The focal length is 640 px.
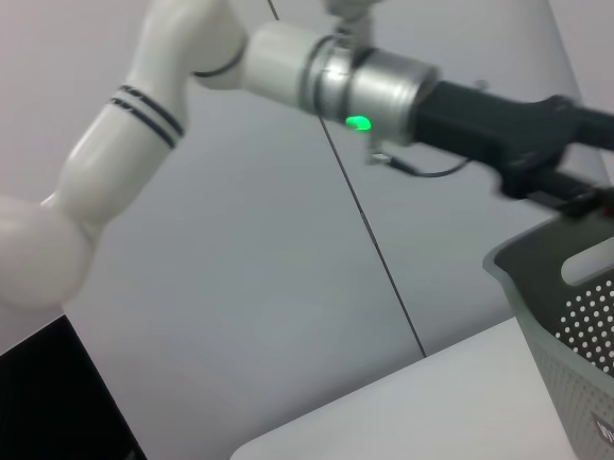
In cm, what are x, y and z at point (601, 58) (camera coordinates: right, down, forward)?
(33.7, -19.6, 73.9)

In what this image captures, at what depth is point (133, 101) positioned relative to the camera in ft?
1.41

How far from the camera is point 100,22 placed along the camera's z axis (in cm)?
75.0

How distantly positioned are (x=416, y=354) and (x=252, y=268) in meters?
0.25

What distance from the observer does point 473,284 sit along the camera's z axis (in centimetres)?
84.9

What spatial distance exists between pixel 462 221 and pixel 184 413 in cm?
44.7

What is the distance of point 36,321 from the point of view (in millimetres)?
919

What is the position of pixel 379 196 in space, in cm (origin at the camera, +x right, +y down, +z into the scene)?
(9.2, -4.3, 81.5)

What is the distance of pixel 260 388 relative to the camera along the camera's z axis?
863mm

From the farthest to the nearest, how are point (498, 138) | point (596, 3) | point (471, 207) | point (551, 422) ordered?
point (471, 207) > point (596, 3) > point (551, 422) > point (498, 138)

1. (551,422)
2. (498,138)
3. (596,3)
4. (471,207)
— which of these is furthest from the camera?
(471,207)

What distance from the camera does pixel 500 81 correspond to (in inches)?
31.14

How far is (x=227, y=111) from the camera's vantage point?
30.70 inches

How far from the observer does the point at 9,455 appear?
81.3 cm

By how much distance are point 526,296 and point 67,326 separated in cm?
66.7

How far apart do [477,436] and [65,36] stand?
62.6cm

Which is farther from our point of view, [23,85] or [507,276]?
[23,85]

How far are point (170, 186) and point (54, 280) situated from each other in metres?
0.38

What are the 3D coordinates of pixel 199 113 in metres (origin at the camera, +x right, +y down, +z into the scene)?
(-0.129, -0.140, 0.779)

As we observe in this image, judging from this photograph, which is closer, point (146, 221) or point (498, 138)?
point (498, 138)

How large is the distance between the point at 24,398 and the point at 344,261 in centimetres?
45.4

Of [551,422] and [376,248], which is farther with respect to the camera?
[376,248]

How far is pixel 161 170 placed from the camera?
79.2 cm
